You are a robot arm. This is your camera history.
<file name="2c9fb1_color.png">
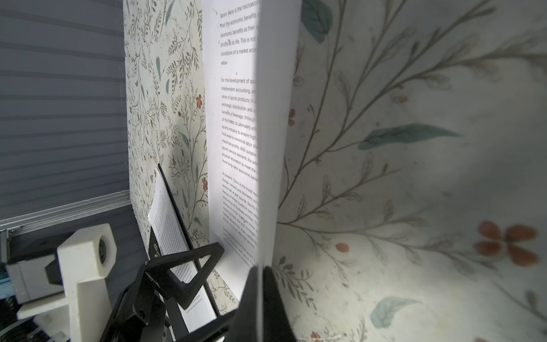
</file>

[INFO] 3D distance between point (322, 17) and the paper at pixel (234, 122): 9.6 cm.
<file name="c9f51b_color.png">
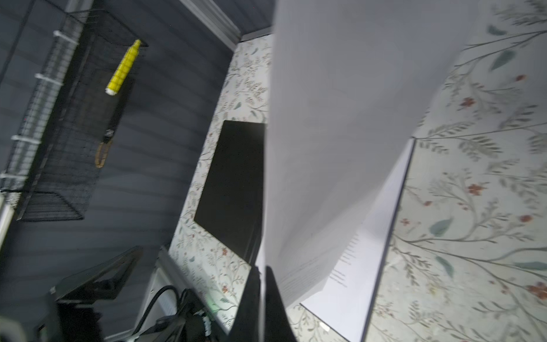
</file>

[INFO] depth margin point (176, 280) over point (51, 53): 21.7 cm.
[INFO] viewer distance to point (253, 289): 7.7 cm.
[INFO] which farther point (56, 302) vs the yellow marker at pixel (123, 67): The yellow marker at pixel (123, 67).
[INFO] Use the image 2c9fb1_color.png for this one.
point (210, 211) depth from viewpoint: 23.4 cm.
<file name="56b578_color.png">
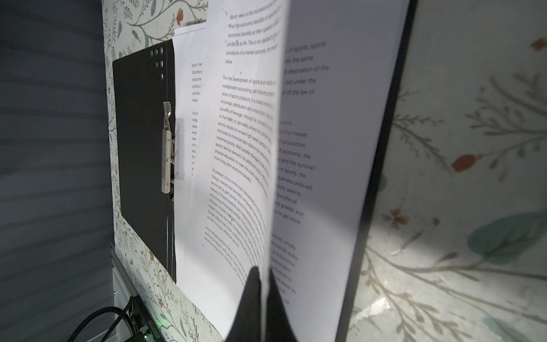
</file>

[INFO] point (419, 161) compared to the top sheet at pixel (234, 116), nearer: Point (419, 161).
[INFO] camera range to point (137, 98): 30.3 cm.
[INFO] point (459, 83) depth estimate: 8.9 cm.
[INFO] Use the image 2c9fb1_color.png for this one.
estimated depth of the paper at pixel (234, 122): 16.6 cm.
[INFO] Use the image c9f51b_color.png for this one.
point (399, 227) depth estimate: 30.2 cm.
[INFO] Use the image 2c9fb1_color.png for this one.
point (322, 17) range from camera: 9.7 cm.
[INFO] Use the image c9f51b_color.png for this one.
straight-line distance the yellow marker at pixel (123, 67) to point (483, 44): 59.2 cm.
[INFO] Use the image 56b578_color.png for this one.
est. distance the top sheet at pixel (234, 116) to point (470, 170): 15.0 cm.
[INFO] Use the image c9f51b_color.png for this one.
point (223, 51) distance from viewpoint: 68.0 cm.
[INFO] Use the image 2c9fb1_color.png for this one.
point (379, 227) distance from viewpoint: 9.9 cm.
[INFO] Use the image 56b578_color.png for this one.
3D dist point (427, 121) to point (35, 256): 74.2 cm.
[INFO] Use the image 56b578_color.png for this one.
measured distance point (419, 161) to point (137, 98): 37.0 cm.
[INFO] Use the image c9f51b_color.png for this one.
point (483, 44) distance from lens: 29.0 cm.
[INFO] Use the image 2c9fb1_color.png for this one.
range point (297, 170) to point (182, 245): 30.1 cm.
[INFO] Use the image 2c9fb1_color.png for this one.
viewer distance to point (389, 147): 8.9 cm.
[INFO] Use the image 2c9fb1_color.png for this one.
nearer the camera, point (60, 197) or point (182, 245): Point (182, 245).
